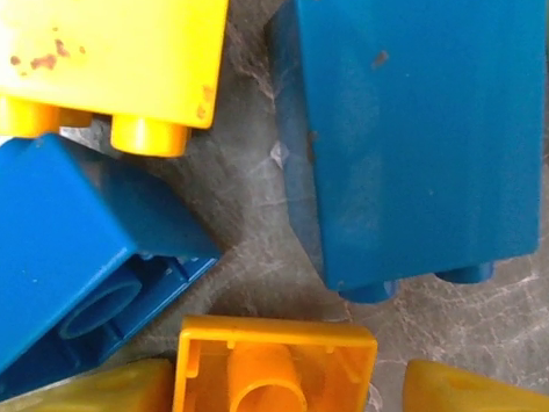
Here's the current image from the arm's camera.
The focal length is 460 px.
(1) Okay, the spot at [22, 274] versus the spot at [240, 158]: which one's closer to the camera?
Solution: spot at [22, 274]
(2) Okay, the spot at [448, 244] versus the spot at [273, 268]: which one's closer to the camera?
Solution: spot at [448, 244]
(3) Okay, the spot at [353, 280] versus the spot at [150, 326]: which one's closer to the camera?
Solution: spot at [353, 280]
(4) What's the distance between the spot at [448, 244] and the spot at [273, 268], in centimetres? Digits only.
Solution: 4
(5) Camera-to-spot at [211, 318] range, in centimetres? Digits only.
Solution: 8
